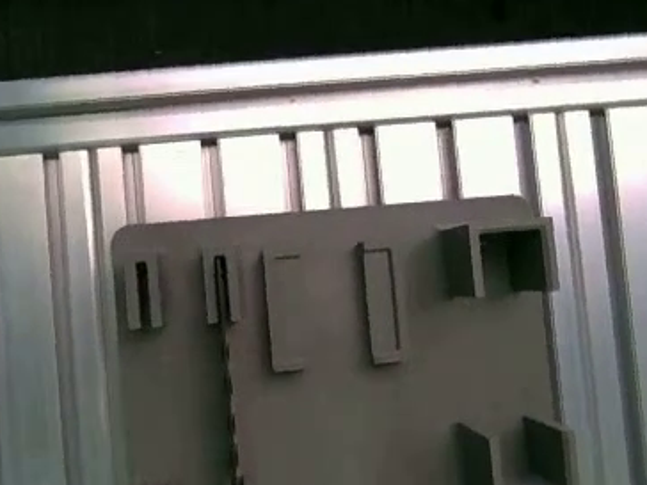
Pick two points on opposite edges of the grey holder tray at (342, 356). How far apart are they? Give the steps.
Physical size ≈ 20.7 cm
Opposite edges: (129, 445), (554, 411)
Size in pixels = √((554 - 129)² + (445 - 411)²) = 426 px
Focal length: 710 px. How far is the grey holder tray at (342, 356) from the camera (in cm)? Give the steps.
Distance = focal length × physical size / size in pixels = 710 × 20.7 / 426 = 34.5 cm
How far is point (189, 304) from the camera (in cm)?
34.2
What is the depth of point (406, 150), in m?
0.35
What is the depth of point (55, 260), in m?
0.35
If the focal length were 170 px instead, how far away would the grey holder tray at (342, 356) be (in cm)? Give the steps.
Distance = focal length × physical size / size in pixels = 170 × 20.7 / 426 = 8.3 cm
